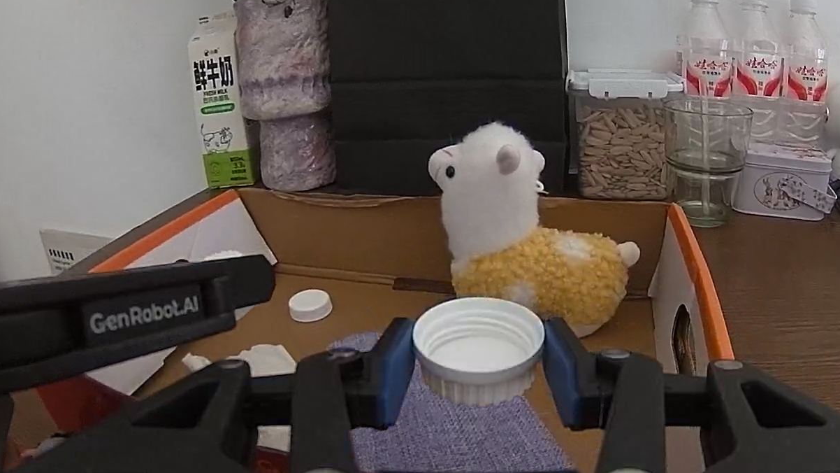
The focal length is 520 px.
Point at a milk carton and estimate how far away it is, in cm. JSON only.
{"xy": [227, 139], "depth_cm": 62.5}
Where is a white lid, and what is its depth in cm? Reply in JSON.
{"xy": [600, 82], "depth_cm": 48.4}
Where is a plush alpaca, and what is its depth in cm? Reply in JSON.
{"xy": [553, 271], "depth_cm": 29.1}
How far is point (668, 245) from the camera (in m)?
0.30
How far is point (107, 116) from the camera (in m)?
0.79
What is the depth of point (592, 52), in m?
0.58
